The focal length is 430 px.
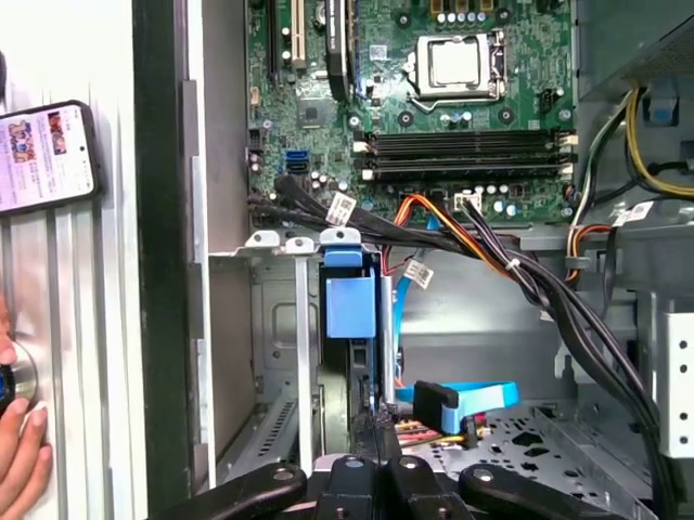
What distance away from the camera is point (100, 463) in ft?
1.178

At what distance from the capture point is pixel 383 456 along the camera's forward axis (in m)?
0.132

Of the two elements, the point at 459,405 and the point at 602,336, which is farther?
the point at 602,336

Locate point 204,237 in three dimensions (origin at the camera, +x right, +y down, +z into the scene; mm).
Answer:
(-59, -11, 178)

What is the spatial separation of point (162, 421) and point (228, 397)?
9.1cm

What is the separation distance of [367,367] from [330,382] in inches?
0.71

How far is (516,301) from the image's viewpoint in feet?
1.112

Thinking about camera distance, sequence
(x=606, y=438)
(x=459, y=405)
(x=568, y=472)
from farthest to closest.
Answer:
1. (x=606, y=438)
2. (x=568, y=472)
3. (x=459, y=405)

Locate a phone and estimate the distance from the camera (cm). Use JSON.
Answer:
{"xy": [43, 158], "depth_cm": 34.0}

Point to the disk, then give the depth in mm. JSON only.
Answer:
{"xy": [350, 325], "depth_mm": 187}

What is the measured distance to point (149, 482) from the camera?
0.174m

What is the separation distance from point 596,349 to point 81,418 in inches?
15.33

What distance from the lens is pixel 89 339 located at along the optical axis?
356 millimetres

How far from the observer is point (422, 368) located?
13.50 inches

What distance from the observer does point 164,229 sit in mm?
172

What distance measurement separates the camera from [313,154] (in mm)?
325

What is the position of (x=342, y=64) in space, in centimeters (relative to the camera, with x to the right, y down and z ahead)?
(-0.3, -12.0, 25.6)

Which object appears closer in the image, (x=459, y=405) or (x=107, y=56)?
(x=459, y=405)

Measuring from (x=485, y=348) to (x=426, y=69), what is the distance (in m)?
0.219
